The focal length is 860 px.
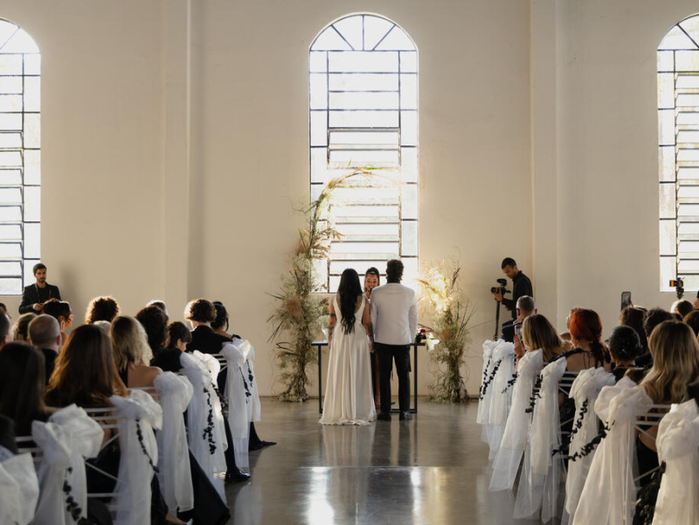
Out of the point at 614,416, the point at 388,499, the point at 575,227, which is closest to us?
the point at 614,416

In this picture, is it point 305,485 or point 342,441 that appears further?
point 342,441

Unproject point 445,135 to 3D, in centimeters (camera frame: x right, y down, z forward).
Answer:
(121, -161, 1088)

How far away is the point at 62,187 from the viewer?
10.8 metres

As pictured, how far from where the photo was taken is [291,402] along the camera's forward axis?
34.0 feet

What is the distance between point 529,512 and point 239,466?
7.58 feet

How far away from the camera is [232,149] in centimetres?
1089

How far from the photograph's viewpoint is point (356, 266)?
11.0 metres

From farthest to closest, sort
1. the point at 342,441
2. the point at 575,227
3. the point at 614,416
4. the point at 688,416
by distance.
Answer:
1. the point at 575,227
2. the point at 342,441
3. the point at 614,416
4. the point at 688,416

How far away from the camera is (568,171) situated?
10.8 m

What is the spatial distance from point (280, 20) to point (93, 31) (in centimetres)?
237

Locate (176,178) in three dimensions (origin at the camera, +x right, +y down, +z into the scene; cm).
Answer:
(-215, -103, 1061)

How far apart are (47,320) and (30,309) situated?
6384mm

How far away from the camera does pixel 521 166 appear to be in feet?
35.6

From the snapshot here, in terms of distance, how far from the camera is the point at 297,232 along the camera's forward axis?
10859 mm

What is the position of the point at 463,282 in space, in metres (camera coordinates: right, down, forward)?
(1.43, 0.25, 10.77)

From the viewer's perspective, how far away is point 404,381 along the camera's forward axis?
906 cm

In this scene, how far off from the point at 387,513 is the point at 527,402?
110 centimetres

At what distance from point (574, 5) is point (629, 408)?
8.43 m

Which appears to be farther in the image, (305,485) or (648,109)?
(648,109)

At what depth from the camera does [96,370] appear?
355cm

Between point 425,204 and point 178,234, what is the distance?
10.2 ft

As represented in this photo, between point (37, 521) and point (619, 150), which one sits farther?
point (619, 150)
